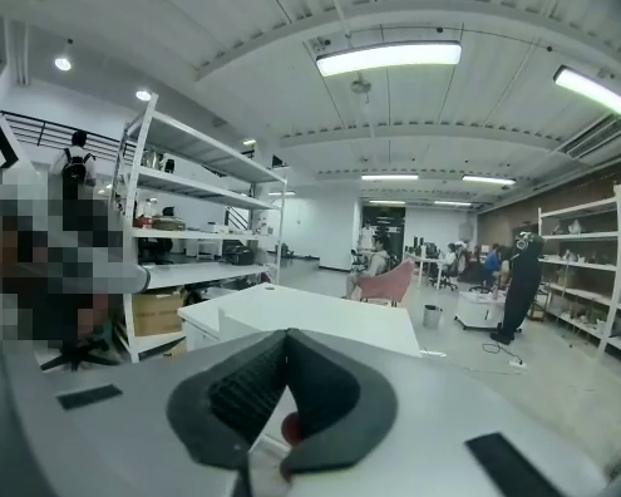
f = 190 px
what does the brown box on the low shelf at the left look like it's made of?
it looks like it's made of cardboard.
Checking: how far is the surface at 339,299 from my camera right now?
It's roughly 3.2 ft from the lens.
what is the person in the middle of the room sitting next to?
a pinkish red chair
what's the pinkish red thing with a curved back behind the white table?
a chair
Check the photo: how much farther is the surface at 410,291 than the surface at 254,224?
The surface at 410,291 is 4.5 ft farther back.
Estimate the distance that separates the surface at 410,291 and the table seen at 321,315.
approx 13.9 ft
How far back is the surface at 256,148 relative to the table seen at 321,315, as seen by the camera?
The surface at 256,148 is 7.0 ft farther back.
